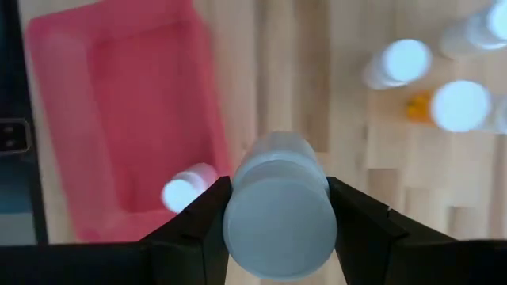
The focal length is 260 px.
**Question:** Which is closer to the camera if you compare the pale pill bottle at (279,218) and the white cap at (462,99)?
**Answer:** The pale pill bottle.

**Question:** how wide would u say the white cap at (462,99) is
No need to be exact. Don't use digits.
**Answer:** Forty-eight millimetres.

